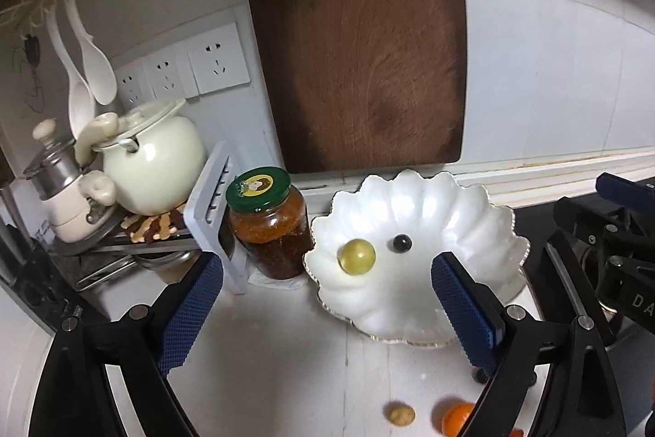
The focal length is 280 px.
Q1. Suppose each object is pasted where the other one was. Is the blueberry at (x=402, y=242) now to the right or left of the jar?
A. right
B. left
A1. B

Q2. If you removed whichever of the blueberry or the jar is further left in the image, which would remain?
A. the blueberry
B. the jar
A2. A

